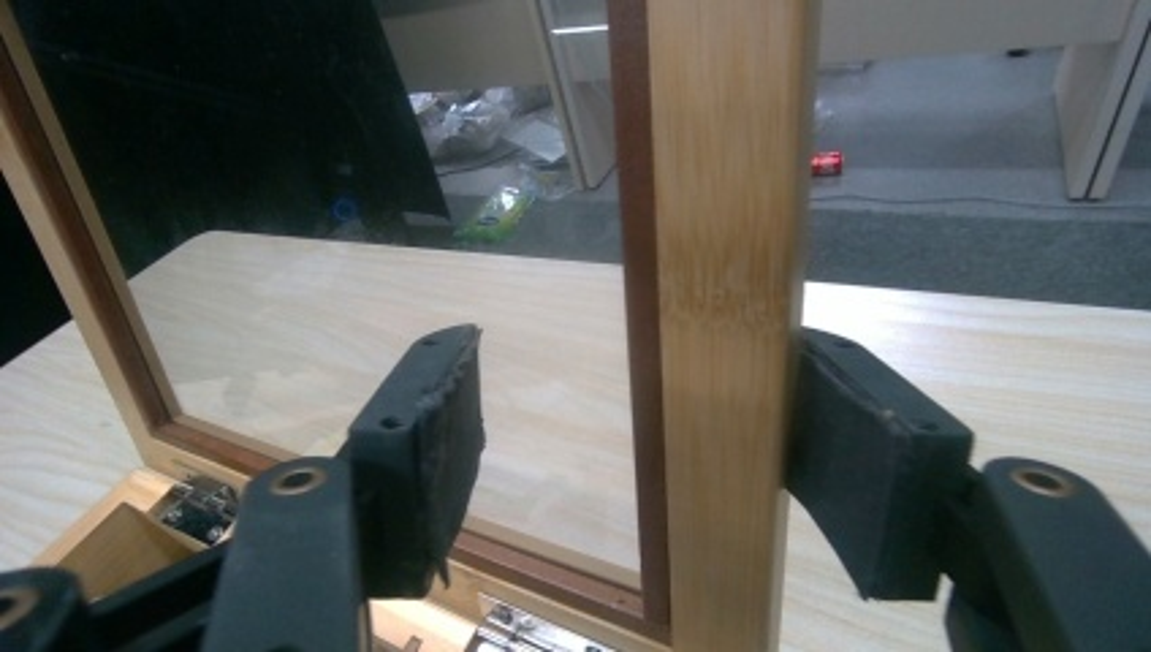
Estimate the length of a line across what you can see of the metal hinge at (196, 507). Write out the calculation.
True size ≈ 2.0 cm
Endpoints: (183, 534), (211, 478)
Size in pixels = sqrt((211 - 183)^2 + (534 - 478)^2) = 63 px
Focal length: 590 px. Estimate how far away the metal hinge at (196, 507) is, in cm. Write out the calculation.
Depth = focal length * true size / size in pixels = 590 * 2.0 / 63 = 18.7 cm
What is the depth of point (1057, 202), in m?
1.235
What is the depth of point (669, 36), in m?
0.071
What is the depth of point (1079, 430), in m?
0.220
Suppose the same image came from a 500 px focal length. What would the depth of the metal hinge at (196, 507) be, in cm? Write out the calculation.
Depth = focal length * true size / size in pixels = 500 * 2.0 / 63 = 15.9 cm
